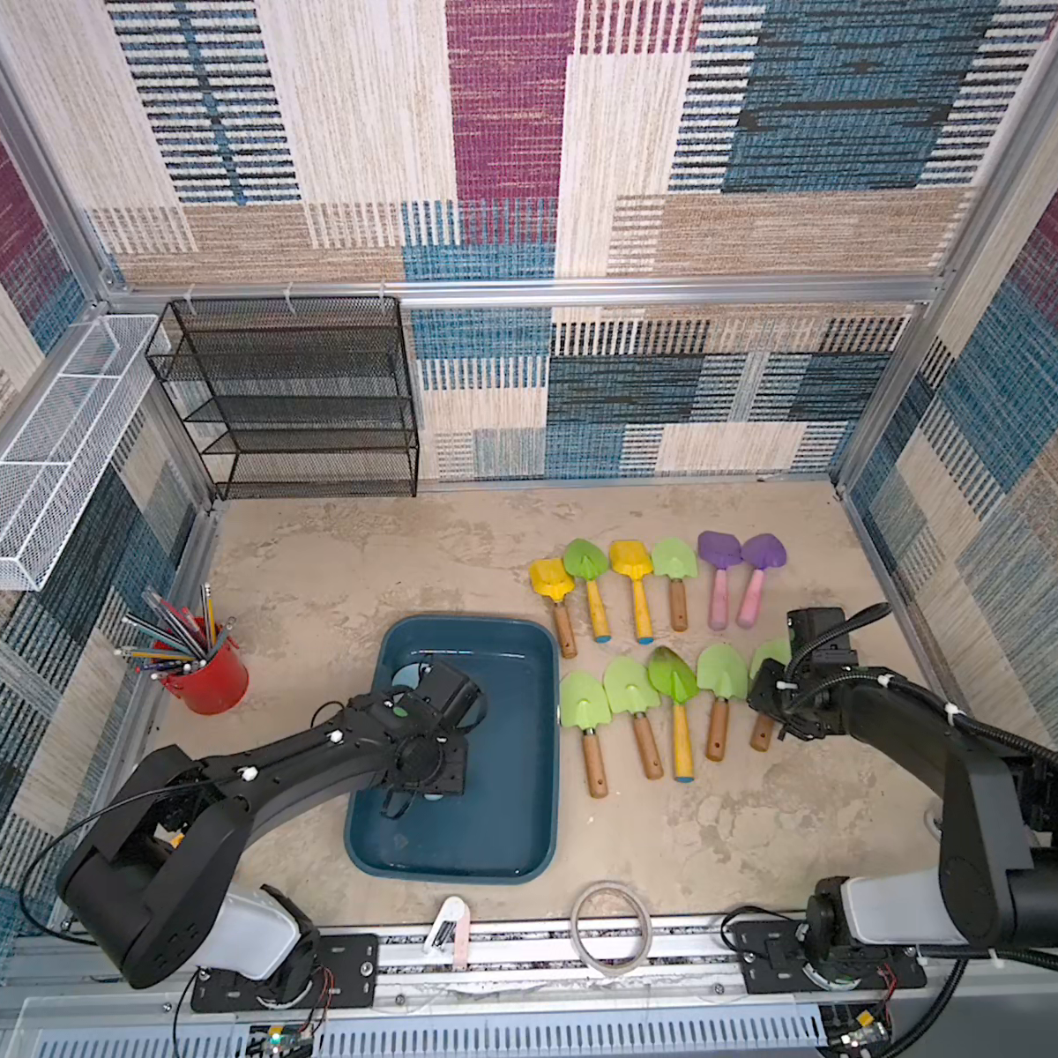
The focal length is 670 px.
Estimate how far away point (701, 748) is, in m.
0.91
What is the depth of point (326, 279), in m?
0.95
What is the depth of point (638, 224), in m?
0.90
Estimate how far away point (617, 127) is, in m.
0.81
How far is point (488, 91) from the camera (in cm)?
76.9
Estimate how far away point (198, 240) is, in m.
0.90
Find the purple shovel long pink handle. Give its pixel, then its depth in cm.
(721, 551), 111.2 cm
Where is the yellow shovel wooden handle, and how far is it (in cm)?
(551, 577), 107.2 cm
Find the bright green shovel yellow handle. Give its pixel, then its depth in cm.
(669, 673), 96.2 cm
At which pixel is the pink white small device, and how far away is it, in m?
(449, 933), 0.763 m
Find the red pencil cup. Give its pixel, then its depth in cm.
(217, 688), 95.4 cm
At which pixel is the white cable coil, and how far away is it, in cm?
(611, 972), 74.1 cm
